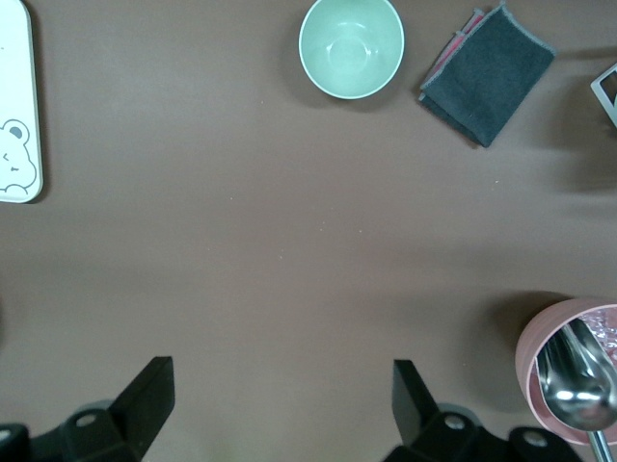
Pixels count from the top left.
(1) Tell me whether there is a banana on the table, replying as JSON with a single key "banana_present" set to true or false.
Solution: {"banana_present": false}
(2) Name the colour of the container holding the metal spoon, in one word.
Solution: Pink
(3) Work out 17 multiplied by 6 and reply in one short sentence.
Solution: 17 multiplied by 6 is 102.
(4) How far off is the pink cup at (528, 353) from whoever took this picture? (in millimetres)
Solution: 465 millimeters
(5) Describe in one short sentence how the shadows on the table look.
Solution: The shadows are soft-edged and diffuse.
